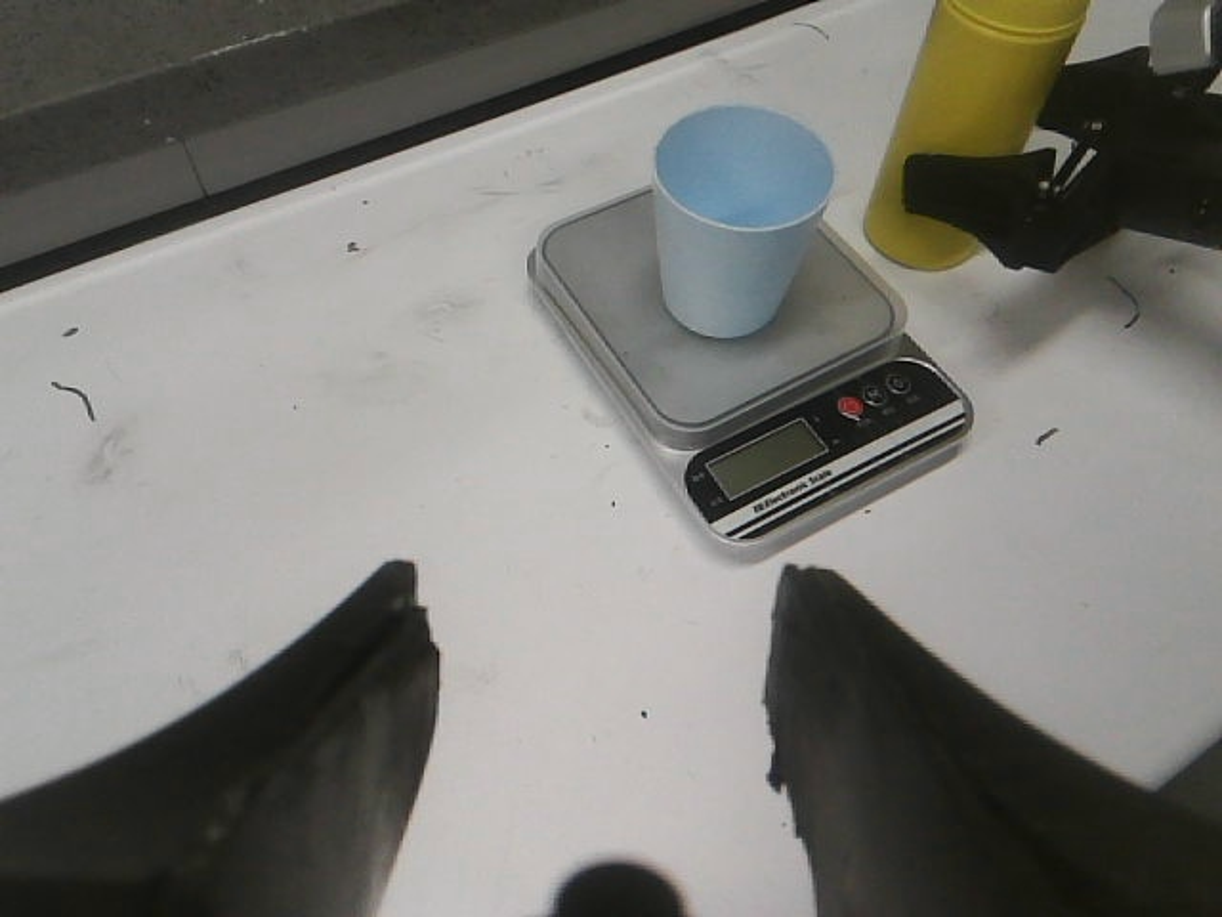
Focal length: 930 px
Operator: Please tell me the depth of the cup as seen from the camera.
A) 738 mm
B) 419 mm
Robot: B)
Operator: How far is the bottle at (990, 58) located from the scale at (778, 428)?
A) 186 mm
B) 121 mm
Robot: A)
Operator: Length of the cup (longest side)?
A) 32 mm
B) 100 mm
C) 56 mm
Robot: B)
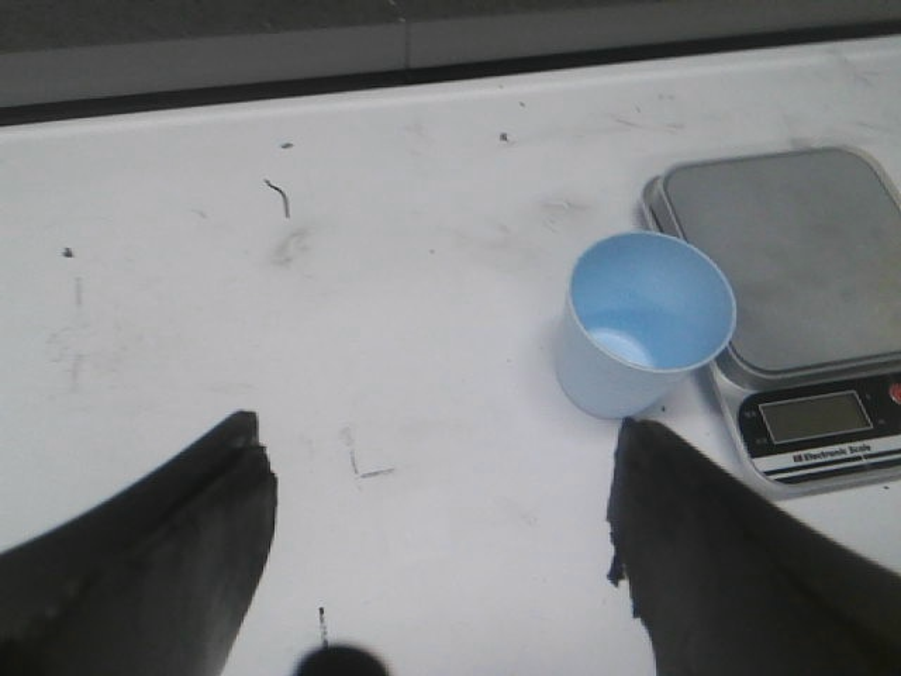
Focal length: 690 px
Operator: Please tell me the depth of the cup as seen from the camera.
A) 694 mm
B) 1283 mm
C) 203 mm
D) 375 mm
Robot: D)
Operator: How far is the cup at (649, 313) located from the scale at (798, 226)?
A) 105 mm
B) 222 mm
C) 50 mm
D) 24 mm
Robot: A)
